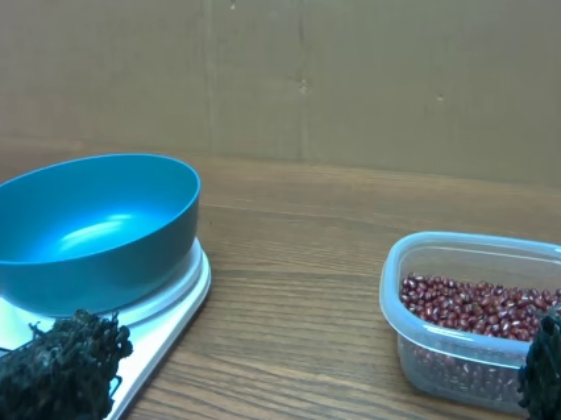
Q1. Please estimate how far the blue bowl at (74,237) lies ahead of the gripper tips along its pointing axis.
A. 25 cm
B. 79 cm
C. 44 cm
A1. A.

Q2. Give the straight-line distance between the white scale at (156,316) and the tool tip.
A. 43 cm
B. 26 cm
C. 117 cm
D. 71 cm
A2. B.

Q3. Side of the blue bowl at (74,237) with respect to the end effector: left or right?
A. left
B. right
A3. A.

